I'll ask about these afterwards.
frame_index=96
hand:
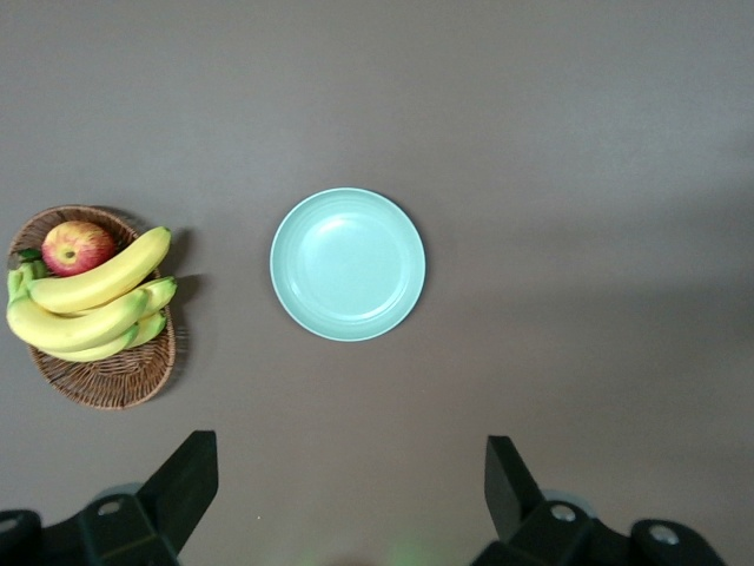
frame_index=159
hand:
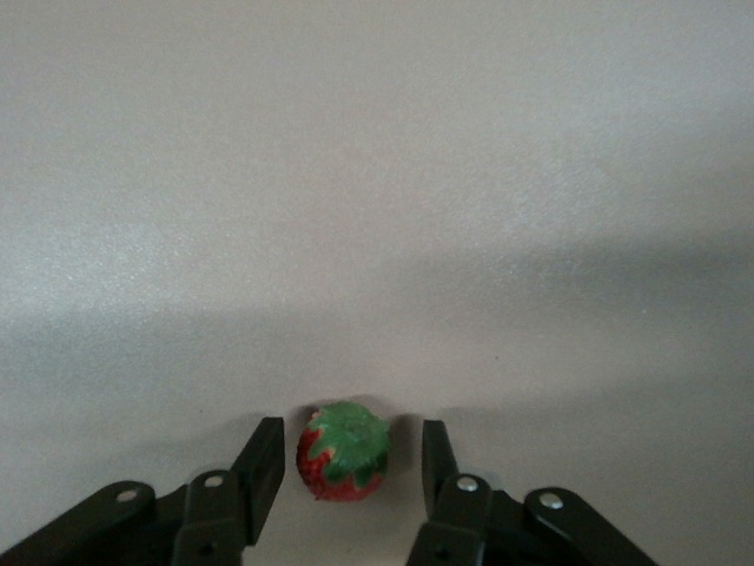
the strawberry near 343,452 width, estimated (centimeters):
2.8
